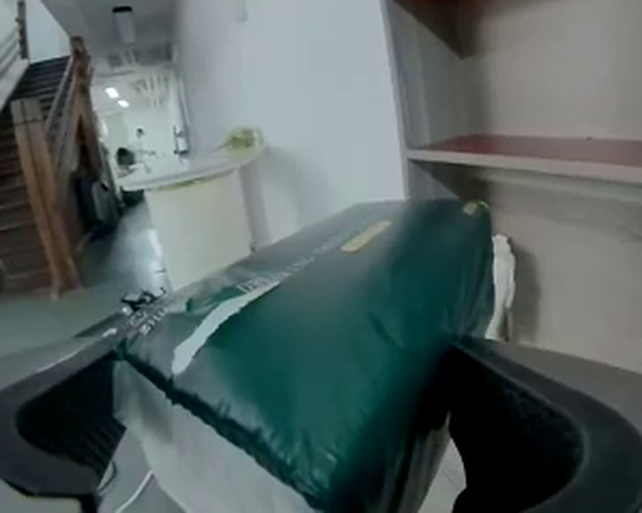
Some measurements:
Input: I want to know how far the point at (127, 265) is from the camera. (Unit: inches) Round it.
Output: The camera is 91 in from the point at (127, 265).
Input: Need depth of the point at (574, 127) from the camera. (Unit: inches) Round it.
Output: Depth: 12 in.
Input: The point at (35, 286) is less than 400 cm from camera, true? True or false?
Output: true
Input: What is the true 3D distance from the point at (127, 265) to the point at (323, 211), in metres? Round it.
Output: Somewhere around 2.01 m.
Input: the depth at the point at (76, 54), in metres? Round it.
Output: 2.66 m from the camera.
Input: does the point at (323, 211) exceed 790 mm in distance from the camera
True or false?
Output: true
